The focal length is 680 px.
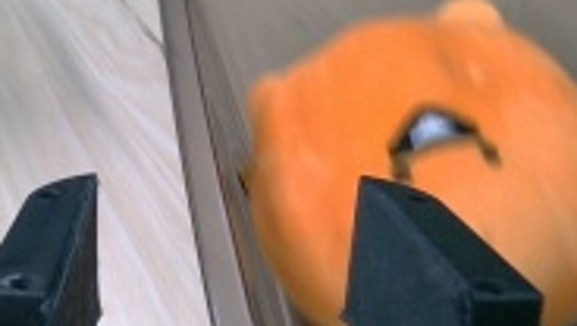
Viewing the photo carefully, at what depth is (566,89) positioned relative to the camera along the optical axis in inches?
9.55

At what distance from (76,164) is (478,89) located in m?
0.234

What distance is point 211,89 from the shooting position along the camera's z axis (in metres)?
0.240

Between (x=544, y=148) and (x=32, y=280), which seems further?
(x=544, y=148)

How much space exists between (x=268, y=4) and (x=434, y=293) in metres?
0.261

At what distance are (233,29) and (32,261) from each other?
0.253 metres

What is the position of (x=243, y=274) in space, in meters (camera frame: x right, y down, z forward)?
(-0.012, 0.028, 0.173)

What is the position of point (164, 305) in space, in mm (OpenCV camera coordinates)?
(-58, 67, 314)

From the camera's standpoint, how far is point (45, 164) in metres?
0.383

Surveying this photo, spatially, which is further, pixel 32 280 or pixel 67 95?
pixel 67 95

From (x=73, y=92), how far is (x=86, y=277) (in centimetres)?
35.7

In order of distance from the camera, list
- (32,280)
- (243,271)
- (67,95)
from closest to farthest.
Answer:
(32,280) → (243,271) → (67,95)

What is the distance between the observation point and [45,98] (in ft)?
1.383

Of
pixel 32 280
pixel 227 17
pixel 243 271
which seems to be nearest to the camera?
pixel 32 280

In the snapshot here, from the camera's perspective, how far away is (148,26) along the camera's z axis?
0.456 metres

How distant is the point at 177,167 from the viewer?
1.215 feet

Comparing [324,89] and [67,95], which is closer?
[324,89]

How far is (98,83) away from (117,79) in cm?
1.3

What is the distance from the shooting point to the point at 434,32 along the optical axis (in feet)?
0.849

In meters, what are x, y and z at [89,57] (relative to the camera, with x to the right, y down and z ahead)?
(-0.133, -0.071, 0.443)

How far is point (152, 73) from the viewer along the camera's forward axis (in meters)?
0.424

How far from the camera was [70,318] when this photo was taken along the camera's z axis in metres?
0.077

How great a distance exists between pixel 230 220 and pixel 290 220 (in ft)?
0.162
